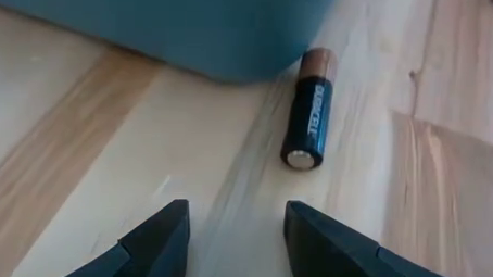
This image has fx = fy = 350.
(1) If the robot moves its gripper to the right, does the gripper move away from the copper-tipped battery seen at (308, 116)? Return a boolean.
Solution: false
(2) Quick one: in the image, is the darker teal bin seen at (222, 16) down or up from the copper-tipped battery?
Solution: up
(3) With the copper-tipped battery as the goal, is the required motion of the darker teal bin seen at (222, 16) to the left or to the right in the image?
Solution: right
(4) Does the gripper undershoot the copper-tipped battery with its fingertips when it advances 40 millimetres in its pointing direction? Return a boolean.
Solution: false
